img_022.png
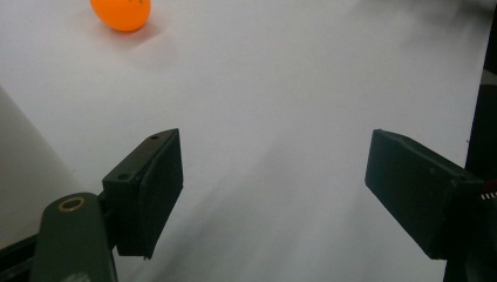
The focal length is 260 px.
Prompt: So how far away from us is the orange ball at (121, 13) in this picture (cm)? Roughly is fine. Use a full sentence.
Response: The orange ball at (121, 13) lies at roughly 17 cm from the camera.

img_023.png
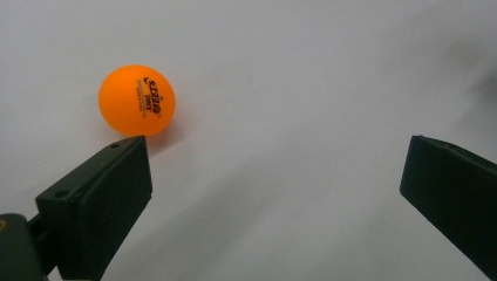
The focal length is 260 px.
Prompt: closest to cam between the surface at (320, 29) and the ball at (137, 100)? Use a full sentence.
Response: Looking at the surface at (320, 29) and the ball at (137, 100), what sits nearer the lens is the ball at (137, 100).

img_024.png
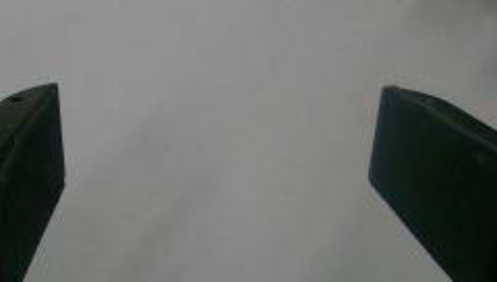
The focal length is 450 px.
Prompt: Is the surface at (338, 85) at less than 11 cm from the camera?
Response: no

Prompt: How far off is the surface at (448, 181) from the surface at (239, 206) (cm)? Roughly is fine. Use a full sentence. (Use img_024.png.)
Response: The distance separating the surface at (239, 206) and the surface at (448, 181) is roughly 11 cm.

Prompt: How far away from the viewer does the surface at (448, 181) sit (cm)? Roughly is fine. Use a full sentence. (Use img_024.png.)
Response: Relative to the camera, the surface at (448, 181) sits at a depth of 9 cm.

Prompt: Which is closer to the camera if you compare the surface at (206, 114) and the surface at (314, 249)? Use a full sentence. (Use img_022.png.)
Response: In the depth comparison of the surface at (206, 114) and the surface at (314, 249), the closer one is the surface at (314, 249).

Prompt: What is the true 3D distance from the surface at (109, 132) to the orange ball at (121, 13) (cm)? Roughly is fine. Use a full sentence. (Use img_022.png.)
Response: The estimated distance from the orange ball at (121, 13) to the surface at (109, 132) is 8 cm.

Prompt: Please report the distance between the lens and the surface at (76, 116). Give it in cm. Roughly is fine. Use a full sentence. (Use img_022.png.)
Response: Measured from the camera, the surface at (76, 116) is 15 cm away.

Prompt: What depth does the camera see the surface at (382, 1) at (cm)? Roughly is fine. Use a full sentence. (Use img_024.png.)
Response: Relative to the camera, the surface at (382, 1) sits at a depth of 28 cm.

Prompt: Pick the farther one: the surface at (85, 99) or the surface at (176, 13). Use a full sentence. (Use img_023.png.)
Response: Seen from the camera, of the surface at (85, 99) and the surface at (176, 13) the further one is the surface at (176, 13).

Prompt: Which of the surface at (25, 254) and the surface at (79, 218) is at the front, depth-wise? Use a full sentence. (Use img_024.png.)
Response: Of the surface at (25, 254) and the surface at (79, 218), the lower depth value goes to the surface at (25, 254).

